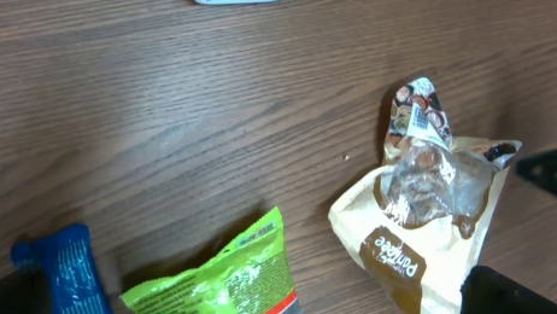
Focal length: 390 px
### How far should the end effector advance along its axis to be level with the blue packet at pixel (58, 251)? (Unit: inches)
Still 6.1 in.

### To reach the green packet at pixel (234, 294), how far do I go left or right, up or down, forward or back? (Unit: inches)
Move the gripper 0.6 in to the left, 6.9 in down and 6.4 in forward.

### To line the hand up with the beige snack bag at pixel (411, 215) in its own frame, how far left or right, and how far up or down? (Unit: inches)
The sideways and vertical offset from the gripper's axis to the beige snack bag at pixel (411, 215) is 5.9 in to the right and 5.9 in down.

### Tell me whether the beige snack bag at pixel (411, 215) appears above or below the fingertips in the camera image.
In the camera image, the beige snack bag at pixel (411, 215) is above the fingertips.

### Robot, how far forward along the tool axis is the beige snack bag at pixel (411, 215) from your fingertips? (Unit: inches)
Estimated 9.2 in.

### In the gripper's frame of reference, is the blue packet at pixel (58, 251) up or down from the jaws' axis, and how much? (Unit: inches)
For the arm to point straight at the blue packet at pixel (58, 251), its up/down shift in the tool frame is 4.9 in down.

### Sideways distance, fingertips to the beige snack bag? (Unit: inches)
Something like 5.9 in to the right.

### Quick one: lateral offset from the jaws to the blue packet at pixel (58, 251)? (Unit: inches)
Around 5.7 in to the left.

